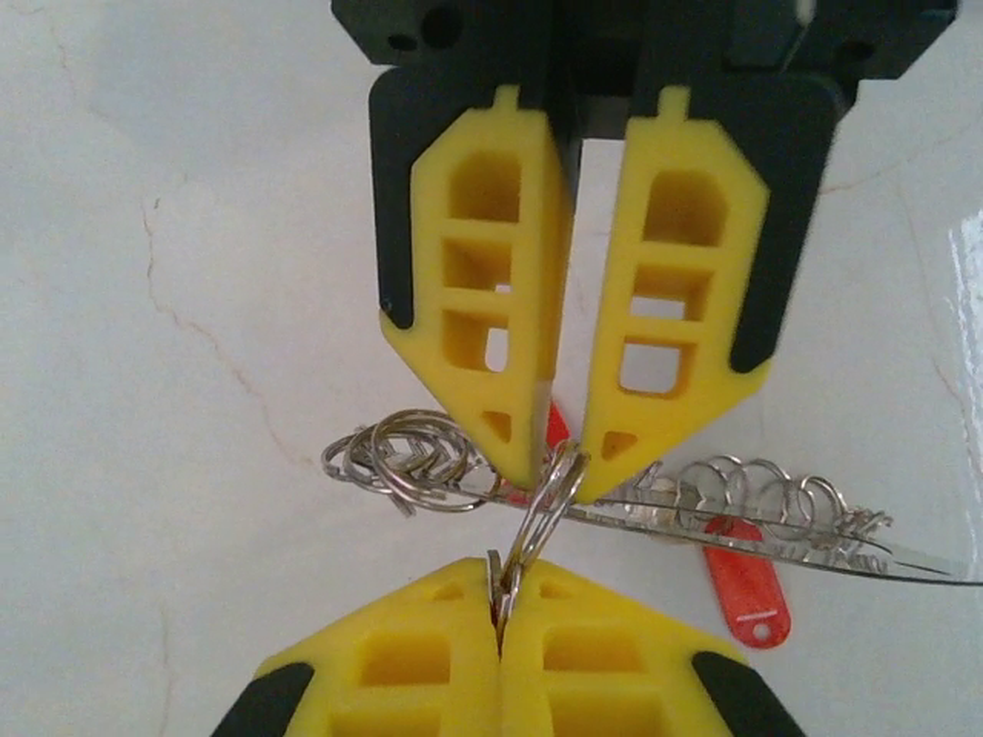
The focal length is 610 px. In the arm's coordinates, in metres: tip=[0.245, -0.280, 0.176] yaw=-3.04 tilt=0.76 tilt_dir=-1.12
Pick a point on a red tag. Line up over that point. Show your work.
Red tag: pixel (745, 584)
Spot straight below the gripper: (627, 548)
Offset right in the picture ≈ 0.042 m
Offset up in the picture ≈ -0.013 m
Picture right, in the arm's axes = (cos(yaw), sin(yaw)) = (cos(-3.04), sin(-3.04)) = (-0.995, -0.101)
Picture up, in the arm's axes = (-sin(yaw), cos(yaw)) = (0.101, -0.995)
Move = offset right × picture right + offset up × picture up = 0.042 × (-0.995, -0.101) + (-0.013) × (0.101, -0.995) = (-0.043, 0.009) m
Target = tip + move = (0.245, -0.280) + (-0.043, 0.009) = (0.202, -0.271) m
Length of the move = √((-0.043)² + 0.009²) = 0.044 m
Already lined up (within 0.02 m)? 0.044 ≥ 0.02, so no
